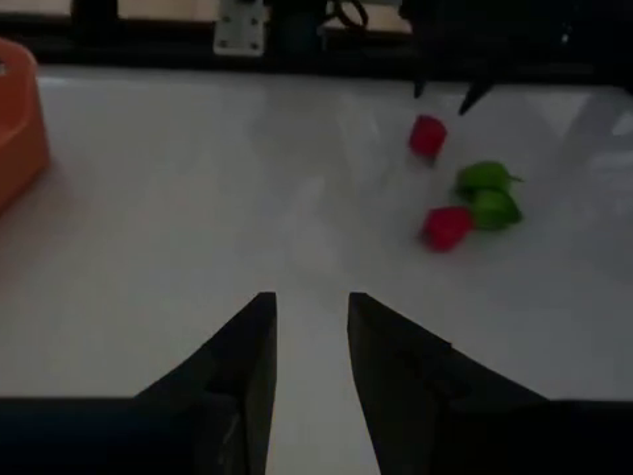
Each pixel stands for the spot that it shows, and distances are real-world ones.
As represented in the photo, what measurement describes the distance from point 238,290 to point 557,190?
0.920 feet

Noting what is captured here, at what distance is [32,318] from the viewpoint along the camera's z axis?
9.40 inches

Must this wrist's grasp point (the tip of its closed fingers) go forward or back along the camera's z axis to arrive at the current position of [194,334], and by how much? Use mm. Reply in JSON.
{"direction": "forward", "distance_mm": 138}

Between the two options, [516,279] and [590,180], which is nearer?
[516,279]

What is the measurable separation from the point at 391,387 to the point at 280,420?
0.547ft

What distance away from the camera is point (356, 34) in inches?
18.32

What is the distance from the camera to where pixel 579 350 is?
0.279m

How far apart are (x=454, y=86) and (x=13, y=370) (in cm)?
45.4

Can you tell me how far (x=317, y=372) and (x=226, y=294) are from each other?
0.244 ft

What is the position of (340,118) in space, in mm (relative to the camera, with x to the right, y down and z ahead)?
(22, -111, 401)

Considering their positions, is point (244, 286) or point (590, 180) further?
point (590, 180)

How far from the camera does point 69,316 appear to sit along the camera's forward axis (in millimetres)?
243

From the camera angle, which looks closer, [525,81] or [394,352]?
[394,352]

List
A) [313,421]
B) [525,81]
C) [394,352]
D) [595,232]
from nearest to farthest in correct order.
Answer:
1. [394,352]
2. [313,421]
3. [595,232]
4. [525,81]

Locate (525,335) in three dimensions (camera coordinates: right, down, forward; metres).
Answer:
(0.131, 0.062, 0.280)

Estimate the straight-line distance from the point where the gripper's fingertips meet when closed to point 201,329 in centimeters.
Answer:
16.1

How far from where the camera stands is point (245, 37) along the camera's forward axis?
0.426 metres

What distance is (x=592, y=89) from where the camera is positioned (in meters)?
0.490

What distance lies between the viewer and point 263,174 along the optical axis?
0.340 meters

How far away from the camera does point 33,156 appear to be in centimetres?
28.6

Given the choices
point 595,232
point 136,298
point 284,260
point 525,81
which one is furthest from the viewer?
point 525,81

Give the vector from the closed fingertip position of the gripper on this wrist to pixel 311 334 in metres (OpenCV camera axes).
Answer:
(-0.004, 0.039, 0.150)

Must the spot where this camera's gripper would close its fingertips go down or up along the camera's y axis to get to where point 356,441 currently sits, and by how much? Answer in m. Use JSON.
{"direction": "down", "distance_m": 0.087}

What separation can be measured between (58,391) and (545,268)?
1.061 ft

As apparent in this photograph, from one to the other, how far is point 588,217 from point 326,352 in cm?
24.9

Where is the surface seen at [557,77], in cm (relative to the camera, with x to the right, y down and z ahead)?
(25.7, -17.2, 48.1)

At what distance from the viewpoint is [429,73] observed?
0.451 metres
